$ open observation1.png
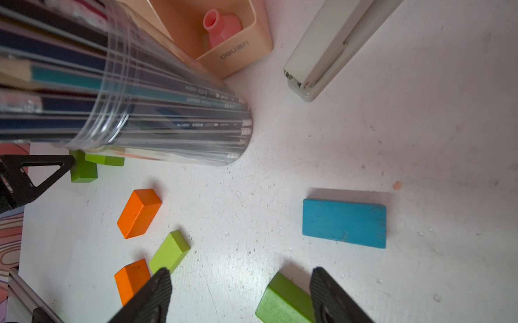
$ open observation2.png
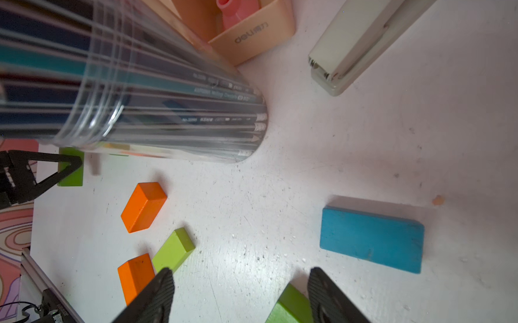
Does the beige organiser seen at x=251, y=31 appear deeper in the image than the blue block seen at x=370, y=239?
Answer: yes
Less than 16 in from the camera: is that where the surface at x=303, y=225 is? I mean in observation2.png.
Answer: yes
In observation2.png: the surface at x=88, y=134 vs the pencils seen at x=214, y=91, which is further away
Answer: the pencils seen at x=214, y=91
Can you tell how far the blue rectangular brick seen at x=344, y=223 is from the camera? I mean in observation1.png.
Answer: 6.5 in
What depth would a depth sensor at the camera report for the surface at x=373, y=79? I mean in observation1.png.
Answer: 7.0 in
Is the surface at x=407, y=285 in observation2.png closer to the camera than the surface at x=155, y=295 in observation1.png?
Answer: no
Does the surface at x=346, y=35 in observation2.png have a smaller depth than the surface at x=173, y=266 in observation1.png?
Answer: yes
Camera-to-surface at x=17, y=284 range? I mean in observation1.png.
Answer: 17.8 in
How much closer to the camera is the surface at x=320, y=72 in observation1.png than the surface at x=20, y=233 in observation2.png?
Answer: 12.6 in
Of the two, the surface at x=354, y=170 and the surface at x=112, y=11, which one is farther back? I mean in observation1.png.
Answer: the surface at x=354, y=170
